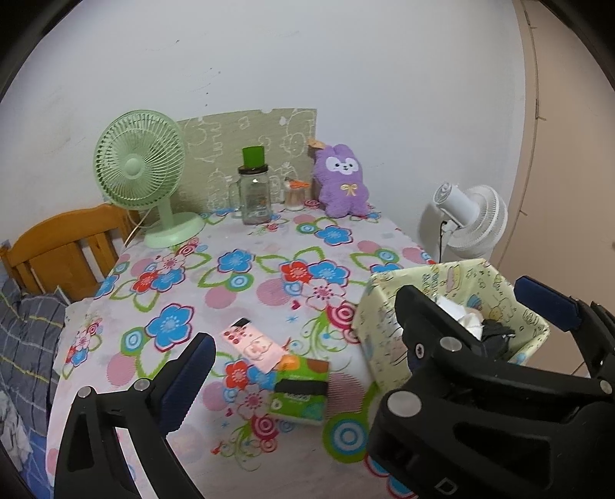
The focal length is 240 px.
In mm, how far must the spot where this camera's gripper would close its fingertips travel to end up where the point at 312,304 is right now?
216

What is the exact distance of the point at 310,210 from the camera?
0.633 metres

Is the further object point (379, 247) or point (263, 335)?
point (379, 247)

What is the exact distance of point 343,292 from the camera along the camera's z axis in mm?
366

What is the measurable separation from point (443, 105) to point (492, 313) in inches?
30.11

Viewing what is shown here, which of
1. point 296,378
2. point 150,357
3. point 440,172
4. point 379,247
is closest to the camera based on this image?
point 296,378

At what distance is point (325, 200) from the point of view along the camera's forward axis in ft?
1.951

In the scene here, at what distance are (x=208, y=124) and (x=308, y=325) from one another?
569 millimetres

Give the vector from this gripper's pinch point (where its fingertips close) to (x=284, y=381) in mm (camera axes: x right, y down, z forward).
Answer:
(-26, 81, 91)

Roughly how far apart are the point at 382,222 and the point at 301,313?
0.369m

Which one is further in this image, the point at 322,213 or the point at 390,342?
the point at 322,213

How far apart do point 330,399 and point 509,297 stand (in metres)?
0.257

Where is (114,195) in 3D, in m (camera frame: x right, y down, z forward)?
(-0.410, -0.154, 0.353)

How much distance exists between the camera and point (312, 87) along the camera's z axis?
511 millimetres

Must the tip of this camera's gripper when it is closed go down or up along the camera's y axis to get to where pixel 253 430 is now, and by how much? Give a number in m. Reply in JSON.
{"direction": "down", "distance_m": 0.129}

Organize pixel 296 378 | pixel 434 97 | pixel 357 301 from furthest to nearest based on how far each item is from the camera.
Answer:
pixel 434 97
pixel 357 301
pixel 296 378

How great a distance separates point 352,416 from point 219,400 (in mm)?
145

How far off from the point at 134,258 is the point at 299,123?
21.76 inches

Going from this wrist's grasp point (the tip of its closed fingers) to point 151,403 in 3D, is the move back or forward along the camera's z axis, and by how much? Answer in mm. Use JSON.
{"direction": "back", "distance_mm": 72}

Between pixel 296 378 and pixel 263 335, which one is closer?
pixel 296 378

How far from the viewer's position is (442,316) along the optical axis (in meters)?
0.071

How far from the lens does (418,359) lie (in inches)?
2.59

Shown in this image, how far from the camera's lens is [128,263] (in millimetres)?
428

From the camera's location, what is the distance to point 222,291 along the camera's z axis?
36.6cm

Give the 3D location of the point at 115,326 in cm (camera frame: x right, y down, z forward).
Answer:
(-32.0, 9.6, 28.3)

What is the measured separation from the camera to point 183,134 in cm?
50.0

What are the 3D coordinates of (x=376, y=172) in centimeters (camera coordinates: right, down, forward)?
(21.6, -31.2, 70.8)
